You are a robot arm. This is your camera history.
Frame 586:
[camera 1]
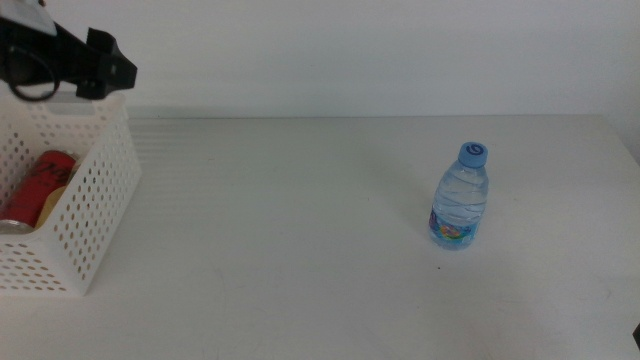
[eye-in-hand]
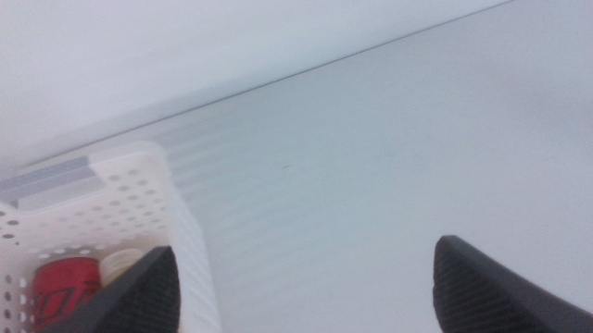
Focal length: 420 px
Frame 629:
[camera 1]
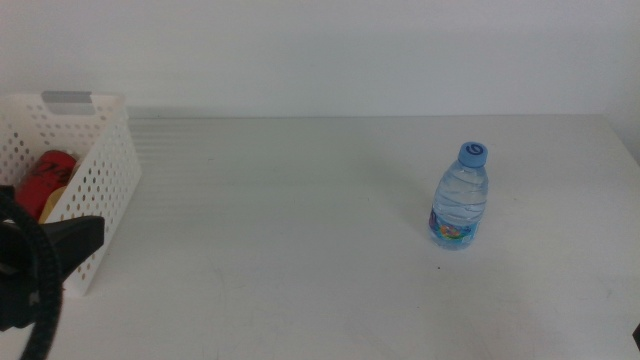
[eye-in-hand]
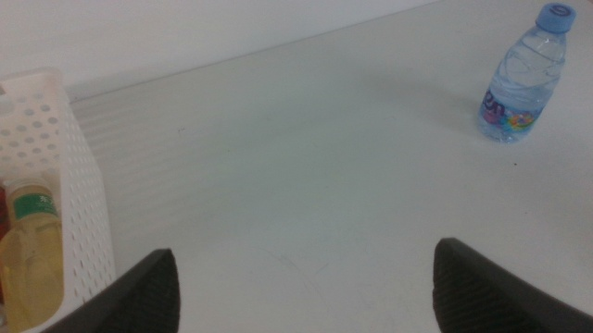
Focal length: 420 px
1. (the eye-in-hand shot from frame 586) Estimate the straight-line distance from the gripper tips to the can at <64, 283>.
About 33.3 centimetres.
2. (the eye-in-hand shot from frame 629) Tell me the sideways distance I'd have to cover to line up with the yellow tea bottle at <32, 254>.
22.6 centimetres left.
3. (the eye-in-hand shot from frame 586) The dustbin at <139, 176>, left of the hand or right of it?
Left.
